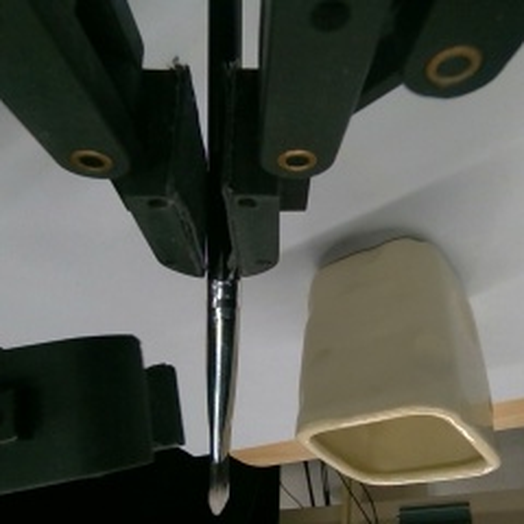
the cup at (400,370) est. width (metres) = 0.095
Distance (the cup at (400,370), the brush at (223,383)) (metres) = 0.135
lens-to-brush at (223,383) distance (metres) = 0.092
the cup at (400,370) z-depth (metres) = 0.208
